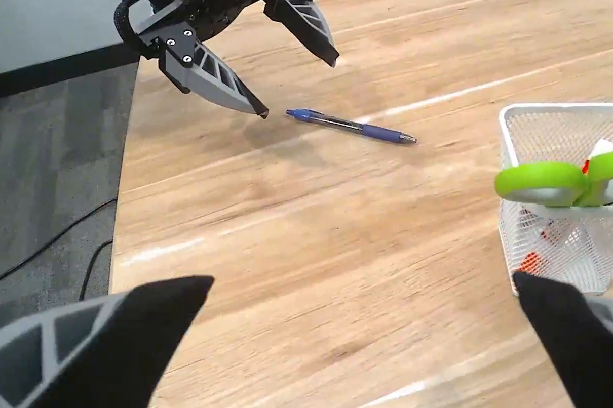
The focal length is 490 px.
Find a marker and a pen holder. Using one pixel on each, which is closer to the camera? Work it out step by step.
Marker: pixel (301, 114), depth ≈ 50.8 cm
Pen holder: pixel (580, 246), depth ≈ 29.2 cm
Compare the depths: 29.2 < 50.8
Closer to the camera: pen holder
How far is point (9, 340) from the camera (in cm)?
6.8
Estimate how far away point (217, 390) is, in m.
0.302
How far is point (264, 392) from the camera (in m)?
0.301
